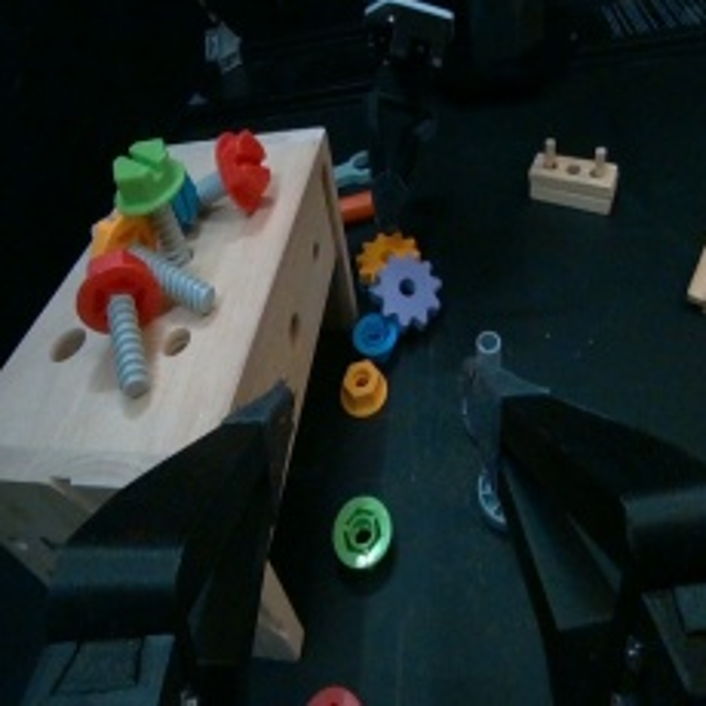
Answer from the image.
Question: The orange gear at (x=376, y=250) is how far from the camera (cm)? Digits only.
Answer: 41.6

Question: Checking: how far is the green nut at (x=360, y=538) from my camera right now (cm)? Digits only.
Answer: 27.9

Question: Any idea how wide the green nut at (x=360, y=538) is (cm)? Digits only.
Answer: 3.4

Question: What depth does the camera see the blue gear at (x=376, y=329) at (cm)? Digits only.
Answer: 37.4

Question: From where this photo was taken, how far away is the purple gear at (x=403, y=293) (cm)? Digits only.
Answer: 39.7

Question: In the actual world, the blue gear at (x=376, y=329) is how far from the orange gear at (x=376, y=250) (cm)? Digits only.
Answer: 6.6

